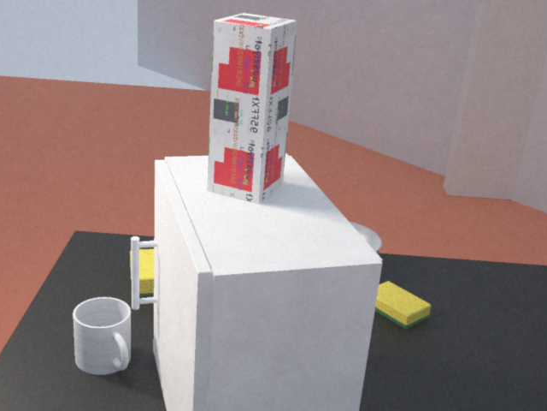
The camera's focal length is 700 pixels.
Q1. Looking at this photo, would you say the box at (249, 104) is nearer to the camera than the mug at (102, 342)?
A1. Yes

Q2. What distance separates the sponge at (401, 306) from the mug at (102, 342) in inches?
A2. 19.9 in

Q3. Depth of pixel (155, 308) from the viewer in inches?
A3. 39.3 in

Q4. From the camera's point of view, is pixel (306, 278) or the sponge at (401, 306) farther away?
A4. The sponge at (401, 306)

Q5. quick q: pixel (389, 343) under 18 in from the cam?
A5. No

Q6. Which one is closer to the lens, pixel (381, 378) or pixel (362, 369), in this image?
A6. Pixel (362, 369)

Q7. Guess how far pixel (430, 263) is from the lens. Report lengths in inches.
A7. 55.0 in

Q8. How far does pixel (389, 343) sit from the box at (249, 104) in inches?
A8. 20.8 in

